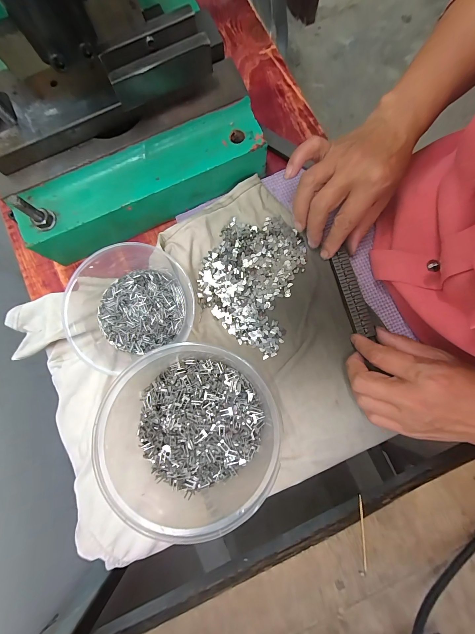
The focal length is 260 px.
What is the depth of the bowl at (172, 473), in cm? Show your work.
Edges: (185, 342), (185, 544)
Real size ≈ 17.6 cm
Apparent size = 544 - 342 = 202 px
Depth = focal length · real size / apparent size = 260 · 17.6 / 202 = 22.7 cm
